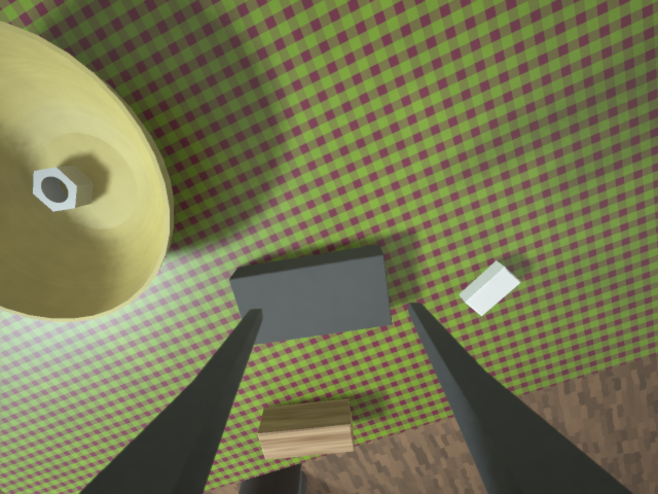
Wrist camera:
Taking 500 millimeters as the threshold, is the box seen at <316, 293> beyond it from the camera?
No
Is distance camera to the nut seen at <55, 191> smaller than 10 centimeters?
No
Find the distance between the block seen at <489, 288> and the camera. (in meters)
0.260
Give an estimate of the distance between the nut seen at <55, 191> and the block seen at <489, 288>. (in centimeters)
38.0
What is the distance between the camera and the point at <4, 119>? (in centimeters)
21.6
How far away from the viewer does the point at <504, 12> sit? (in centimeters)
20.5
